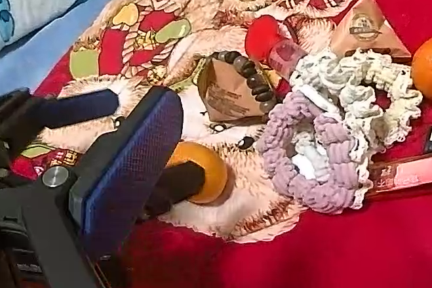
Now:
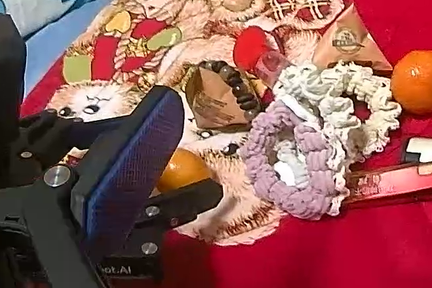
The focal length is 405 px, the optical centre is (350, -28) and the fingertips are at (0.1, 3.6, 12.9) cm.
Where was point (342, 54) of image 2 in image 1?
[360, 42]
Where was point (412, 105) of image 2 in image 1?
out of view
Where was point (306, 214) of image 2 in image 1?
[328, 208]
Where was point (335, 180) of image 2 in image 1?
[359, 172]
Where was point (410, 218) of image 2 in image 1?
out of view
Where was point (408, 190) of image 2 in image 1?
out of view
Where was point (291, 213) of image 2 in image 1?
[311, 207]
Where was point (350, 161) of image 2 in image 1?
[372, 151]
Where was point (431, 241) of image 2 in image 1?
out of view
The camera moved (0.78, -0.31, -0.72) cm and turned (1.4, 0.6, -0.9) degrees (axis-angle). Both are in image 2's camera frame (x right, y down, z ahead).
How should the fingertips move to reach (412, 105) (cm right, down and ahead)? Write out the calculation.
Same point in image 1: out of view, so can't triangulate
Estimated depth ≈ 22.6 cm
Right of the camera ≈ 3.6 cm
Down from the camera ≈ 7.7 cm
From the fingertips = (right, down, depth) − fingertips = (3.6, 7.7, 22.6) − (0.1, 3.6, 12.9) = (3.5, 4.1, 9.7) cm
If I closed now, would that point be between the fingertips? no
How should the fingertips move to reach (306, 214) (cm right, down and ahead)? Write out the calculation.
Same point in image 1: (328, 208)
Lens distortion: too large to triangulate
Estimated depth ≈ 18.2 cm
Right of the camera ≈ -2.3 cm
Down from the camera ≈ 12.5 cm
From the fingertips = (right, down, depth) − fingertips = (-2.3, 12.5, 18.2) − (0.1, 3.6, 12.9) = (-2.4, 8.9, 5.3) cm
If I closed now, would that point be between the fingertips? no
